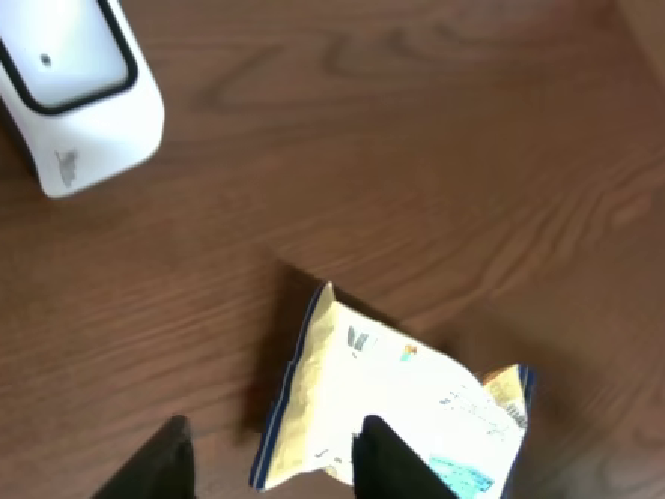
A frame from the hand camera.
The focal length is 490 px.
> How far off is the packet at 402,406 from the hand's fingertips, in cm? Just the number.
24.6
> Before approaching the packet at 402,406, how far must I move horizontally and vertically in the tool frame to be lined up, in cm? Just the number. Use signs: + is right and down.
(8.7, 14.7)
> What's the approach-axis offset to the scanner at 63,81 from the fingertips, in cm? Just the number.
22.5
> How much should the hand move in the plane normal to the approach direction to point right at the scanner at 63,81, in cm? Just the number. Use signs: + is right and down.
(-11.7, -4.8)
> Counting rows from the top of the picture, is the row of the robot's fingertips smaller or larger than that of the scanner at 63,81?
Larger.
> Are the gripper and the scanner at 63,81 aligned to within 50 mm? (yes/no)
No.
